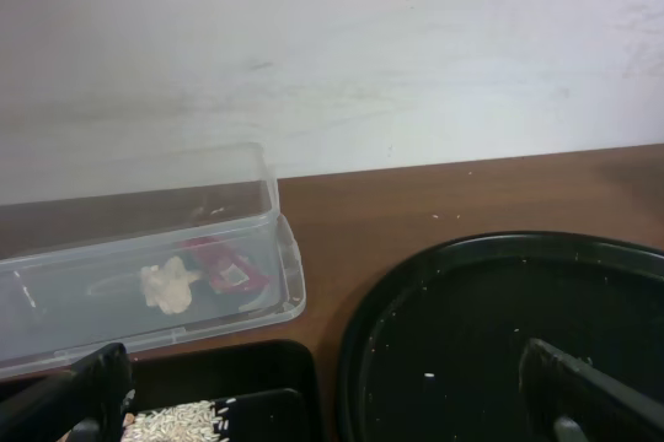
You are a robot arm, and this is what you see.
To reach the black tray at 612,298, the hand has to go right.
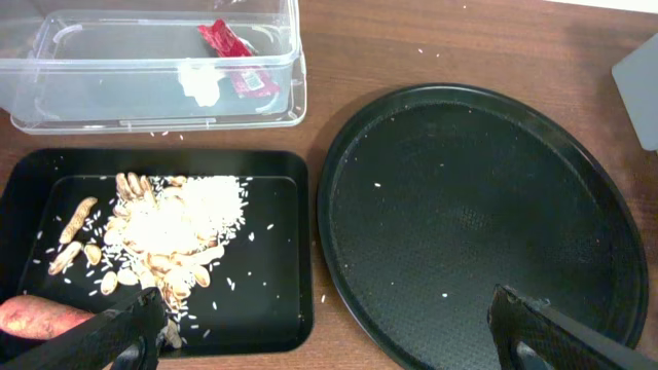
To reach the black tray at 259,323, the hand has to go left.
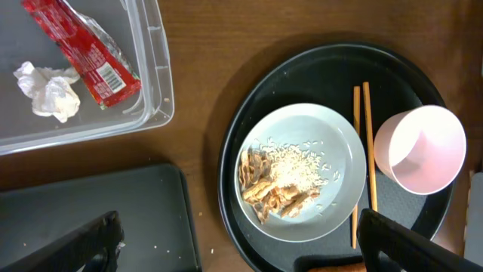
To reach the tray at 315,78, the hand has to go right.
